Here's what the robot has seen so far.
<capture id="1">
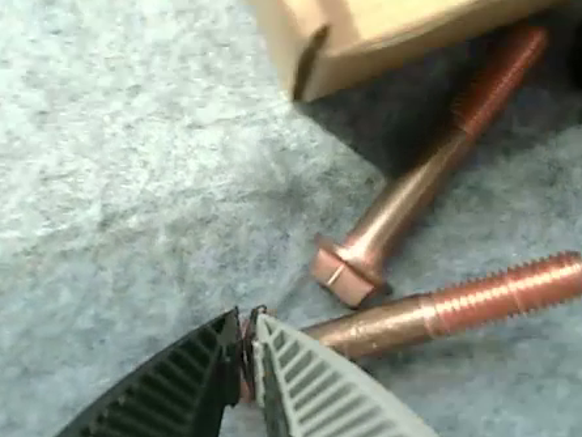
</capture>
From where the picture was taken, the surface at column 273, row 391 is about 10.7 cm away.
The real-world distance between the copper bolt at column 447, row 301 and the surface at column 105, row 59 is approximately 9.1 cm.
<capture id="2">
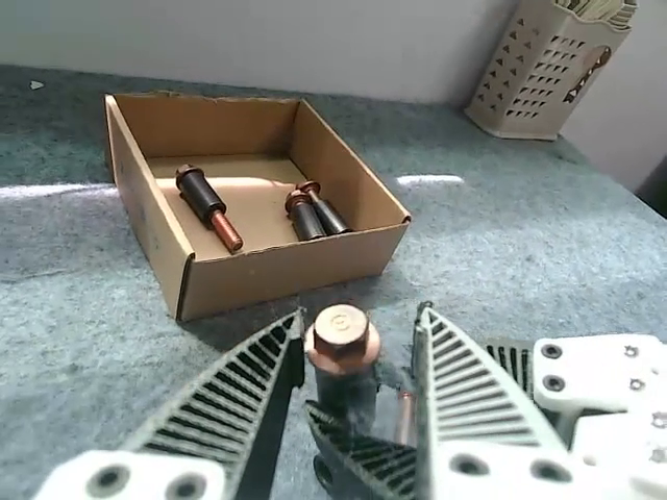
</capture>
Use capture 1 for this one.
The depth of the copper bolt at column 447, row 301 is 11.9 cm.
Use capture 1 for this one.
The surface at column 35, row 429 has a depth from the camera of 13.4 cm.
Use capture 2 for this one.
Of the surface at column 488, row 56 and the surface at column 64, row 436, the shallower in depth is the surface at column 64, row 436.
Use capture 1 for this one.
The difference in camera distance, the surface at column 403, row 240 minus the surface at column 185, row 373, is 2.9 cm.
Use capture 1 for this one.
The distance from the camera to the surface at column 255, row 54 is 13.4 cm.
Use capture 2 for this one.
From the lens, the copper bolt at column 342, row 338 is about 12.0 cm away.
